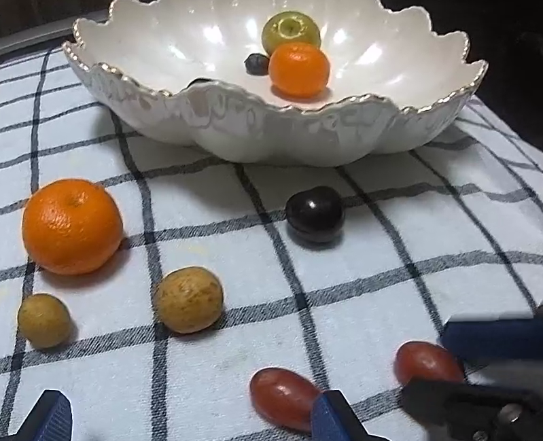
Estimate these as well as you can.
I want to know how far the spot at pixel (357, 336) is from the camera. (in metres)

Approximately 0.165 metres.

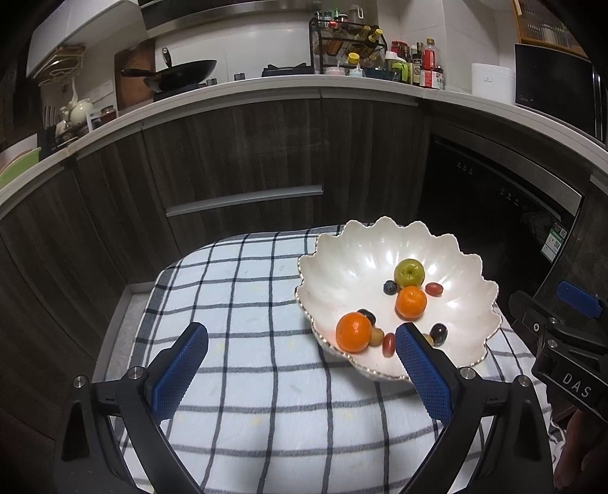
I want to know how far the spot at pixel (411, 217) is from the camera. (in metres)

Approximately 0.922 metres.

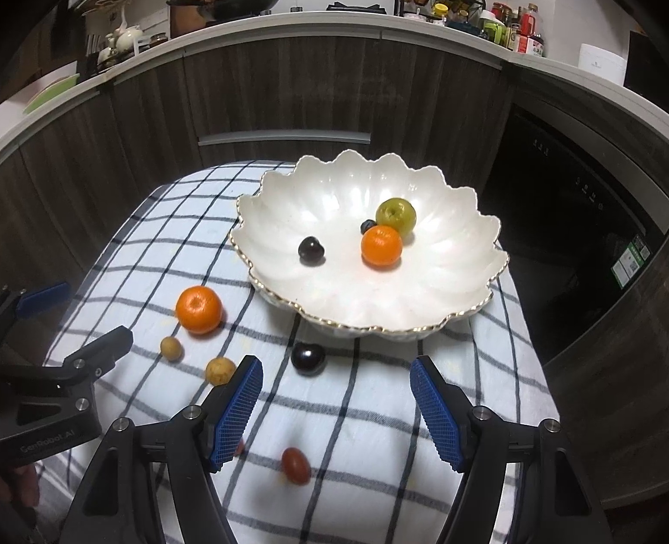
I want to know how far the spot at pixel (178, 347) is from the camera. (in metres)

Approximately 0.208 metres.

